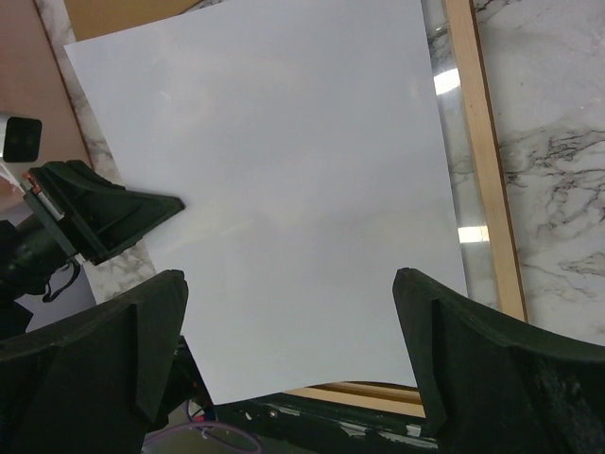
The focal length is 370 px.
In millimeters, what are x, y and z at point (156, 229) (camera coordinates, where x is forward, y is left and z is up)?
(375, 151, 0)

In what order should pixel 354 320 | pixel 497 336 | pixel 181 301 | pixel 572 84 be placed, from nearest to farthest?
pixel 497 336, pixel 181 301, pixel 572 84, pixel 354 320

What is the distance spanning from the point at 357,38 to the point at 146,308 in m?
0.293

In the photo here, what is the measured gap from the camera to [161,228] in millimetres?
375

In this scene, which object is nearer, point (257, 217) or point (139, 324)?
point (139, 324)

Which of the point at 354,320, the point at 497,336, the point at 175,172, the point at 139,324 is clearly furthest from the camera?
the point at 354,320

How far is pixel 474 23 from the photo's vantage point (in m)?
0.258

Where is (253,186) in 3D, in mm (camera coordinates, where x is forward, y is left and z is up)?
(364, 50, 41)

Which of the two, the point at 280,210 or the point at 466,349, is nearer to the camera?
the point at 466,349

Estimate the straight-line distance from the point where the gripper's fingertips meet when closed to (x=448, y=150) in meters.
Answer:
0.215

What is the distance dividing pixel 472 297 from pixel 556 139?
14.4cm

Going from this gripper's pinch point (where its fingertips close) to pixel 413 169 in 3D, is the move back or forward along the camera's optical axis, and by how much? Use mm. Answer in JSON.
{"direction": "forward", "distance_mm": 175}

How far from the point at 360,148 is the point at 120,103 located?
0.223m

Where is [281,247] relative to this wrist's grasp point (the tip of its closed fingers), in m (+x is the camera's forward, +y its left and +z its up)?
(0.234, 0.018, 0.001)

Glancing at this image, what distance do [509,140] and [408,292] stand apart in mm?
209

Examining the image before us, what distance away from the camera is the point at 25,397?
6.4 cm

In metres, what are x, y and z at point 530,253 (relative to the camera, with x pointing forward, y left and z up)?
(0.293, -0.180, -0.020)

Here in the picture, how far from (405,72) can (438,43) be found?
0.104 feet

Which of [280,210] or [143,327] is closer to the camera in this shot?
[143,327]

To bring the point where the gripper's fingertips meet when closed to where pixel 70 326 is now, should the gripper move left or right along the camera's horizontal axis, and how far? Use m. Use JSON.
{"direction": "left", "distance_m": 0.050}

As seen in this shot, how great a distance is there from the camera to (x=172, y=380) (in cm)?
58.2

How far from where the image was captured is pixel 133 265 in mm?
618

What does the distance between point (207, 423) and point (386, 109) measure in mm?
580

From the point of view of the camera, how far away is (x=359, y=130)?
338mm

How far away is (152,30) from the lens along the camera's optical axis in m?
0.315

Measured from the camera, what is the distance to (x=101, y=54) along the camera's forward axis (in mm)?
318

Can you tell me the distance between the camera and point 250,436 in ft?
1.871
